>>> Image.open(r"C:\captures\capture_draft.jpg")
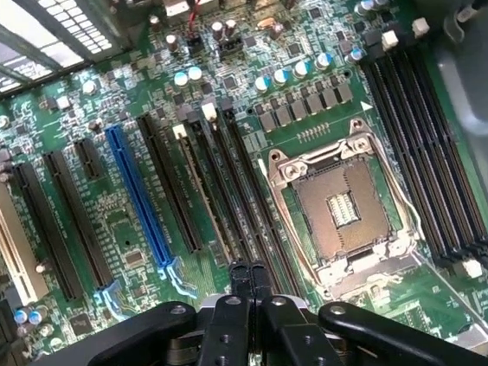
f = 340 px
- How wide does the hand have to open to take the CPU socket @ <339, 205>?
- That'd be about 7.7 cm.
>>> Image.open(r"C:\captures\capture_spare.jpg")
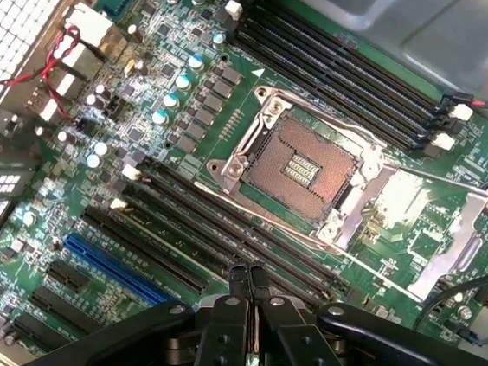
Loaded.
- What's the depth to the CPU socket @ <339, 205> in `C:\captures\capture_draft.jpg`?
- 21.6 cm or so.
